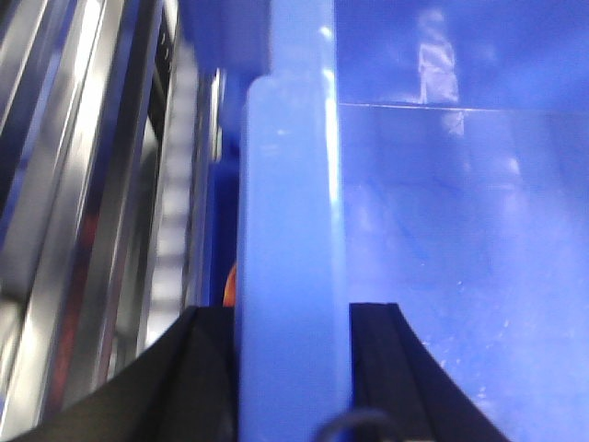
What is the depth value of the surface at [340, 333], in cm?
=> Roughly 8.0 cm from the viewpoint.
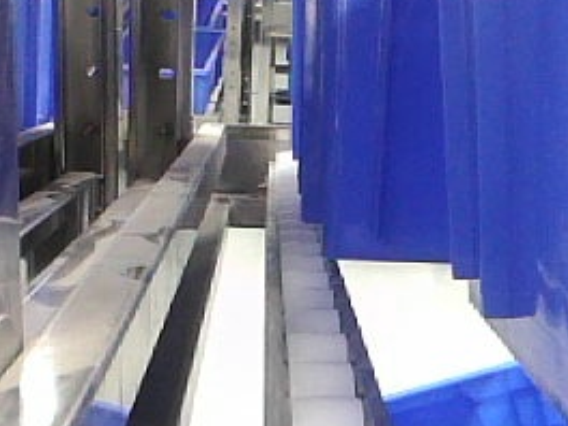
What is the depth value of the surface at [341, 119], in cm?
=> Roughly 54.5 cm from the viewpoint.
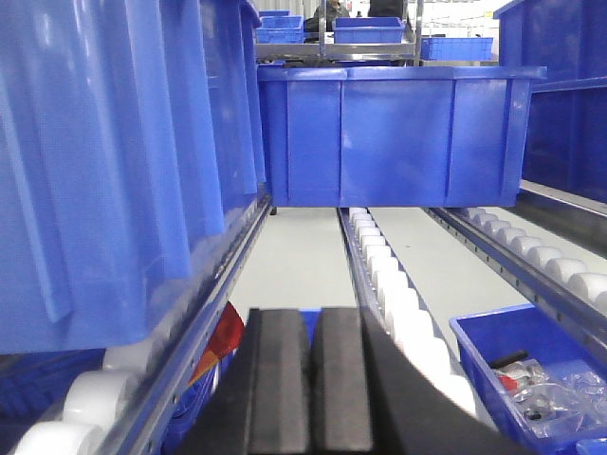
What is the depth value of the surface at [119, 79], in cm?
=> Roughly 19.3 cm from the viewpoint.
